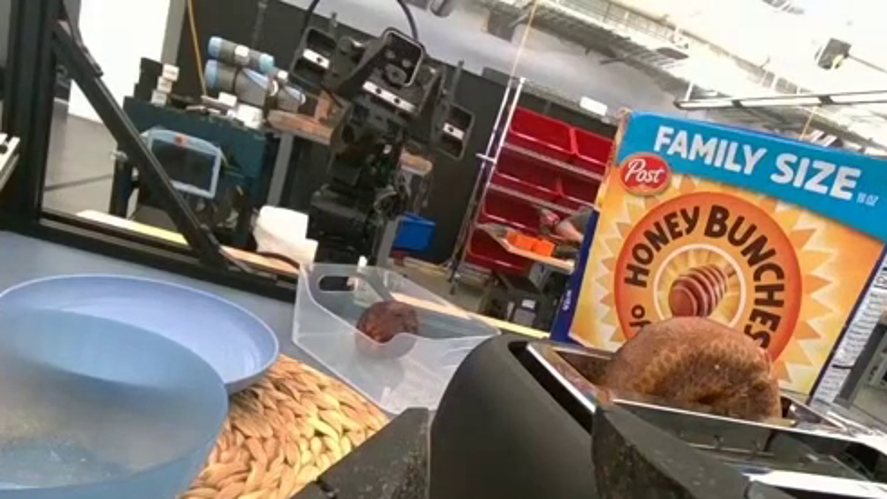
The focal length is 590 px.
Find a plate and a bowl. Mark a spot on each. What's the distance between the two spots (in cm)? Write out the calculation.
Plate: at (158, 306), depth ~ 50.6 cm
Bowl: at (49, 409), depth ~ 33.3 cm
Difference in the image plane ~ 7.0 cm
Depth difference = 50.6 - 33.3 = 17.3 cm
Total distance = sqrt(difference in the image plane**2 + depth difference**2) = sqrt(7.0**2 + 17.3**2) = 18.7 cm
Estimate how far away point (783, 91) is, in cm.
426.9
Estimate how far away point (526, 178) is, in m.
3.929
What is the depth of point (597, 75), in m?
4.587
